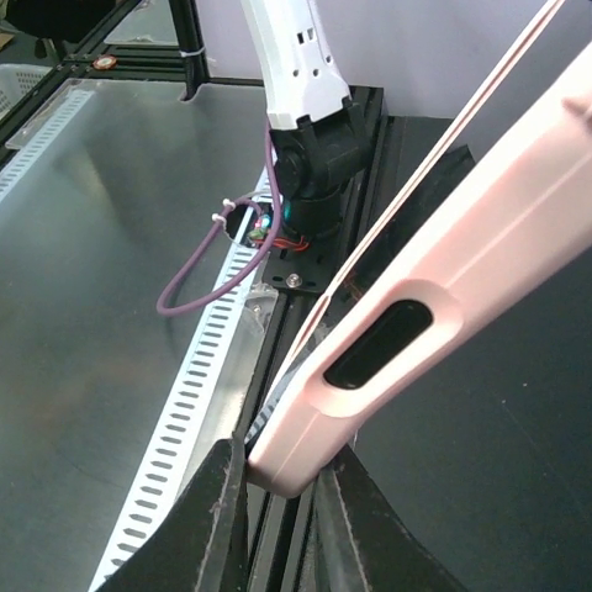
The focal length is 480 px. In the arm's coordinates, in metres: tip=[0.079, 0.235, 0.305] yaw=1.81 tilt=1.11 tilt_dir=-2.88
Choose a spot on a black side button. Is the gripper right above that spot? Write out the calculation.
Black side button: pixel (403, 321)
Going straight down, the gripper lands at: (280, 465)
Offset right in the image ≈ 0.019 m
Offset up in the image ≈ 0.005 m
Image right, in the arm's axes = (cos(yaw), sin(yaw)) = (cos(1.81), sin(1.81)) = (-0.237, 0.972)
Image up, in the arm's axes = (-sin(yaw), cos(yaw)) = (-0.972, -0.237)
Move = offset right * image right + offset up * image up = 0.019 * (-0.237, 0.972) + 0.005 * (-0.972, -0.237) = (-0.009, 0.017) m
Goal = tip + move = (0.079, 0.235) + (-0.009, 0.017) = (0.070, 0.252) m
Distance to move = sqrt((-0.009)^2 + 0.017^2) = 0.019 m
Lined up (within 0.02 m)? 0.019 < 0.02, so yes
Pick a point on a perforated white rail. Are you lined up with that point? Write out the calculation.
Perforated white rail: pixel (154, 487)
Going straight down, the gripper lands at: (280, 465)
Offset right in the image ≈ -0.116 m
Offset up in the image ≈ 0.086 m, after correcting for the viewing angle (in raw pixels, the point is below the landing spot)
Image right, in the arm's axes = (cos(yaw), sin(yaw)) = (cos(1.81), sin(1.81)) = (-0.237, 0.972)
Image up, in the arm's axes = (-sin(yaw), cos(yaw)) = (-0.972, -0.237)
Move = offset right * image right + offset up * image up = -0.116 * (-0.237, 0.972) + 0.086 * (-0.972, -0.237) = (-0.056, -0.133) m
Goal = tip + move = (0.079, 0.235) + (-0.056, -0.133) = (0.023, 0.102) m
Distance to move = sqrt((-0.056)^2 + (-0.133)^2) = 0.144 m
Lined up (within 0.02 m)? 0.144 >= 0.02, so no
